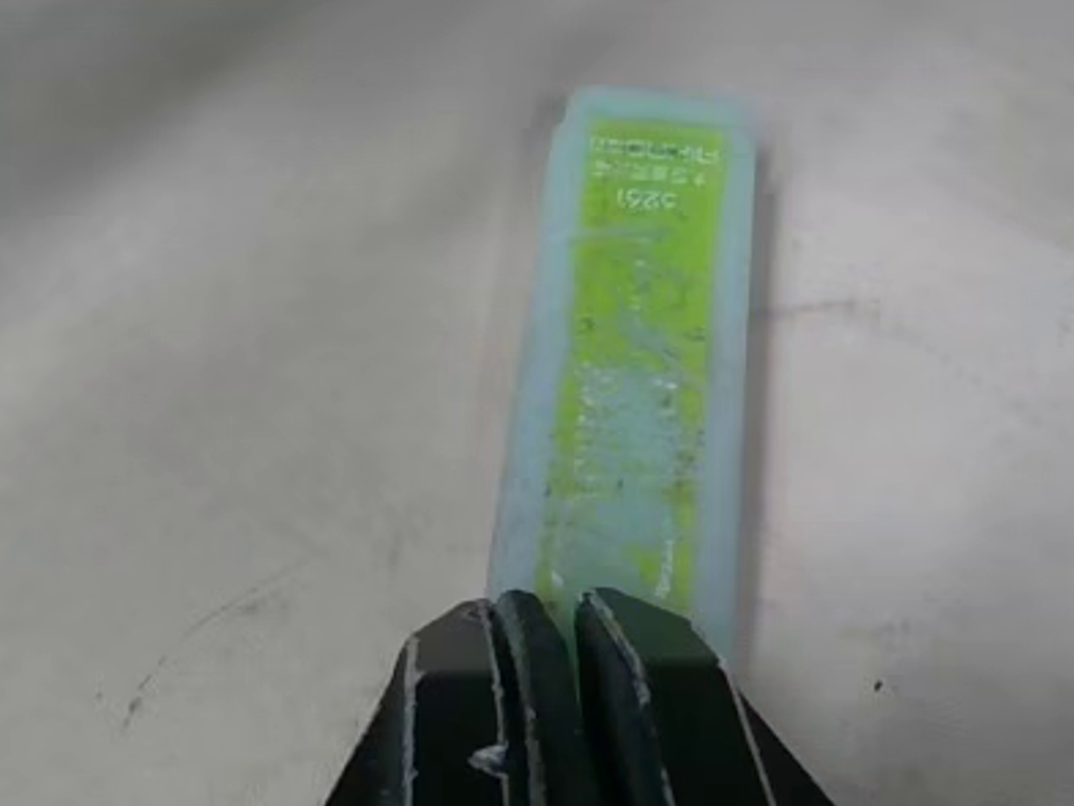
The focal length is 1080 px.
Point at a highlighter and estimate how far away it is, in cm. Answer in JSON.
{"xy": [638, 362], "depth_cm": 11.7}
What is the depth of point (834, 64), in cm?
14.1
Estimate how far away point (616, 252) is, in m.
0.123
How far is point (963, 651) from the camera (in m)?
0.109
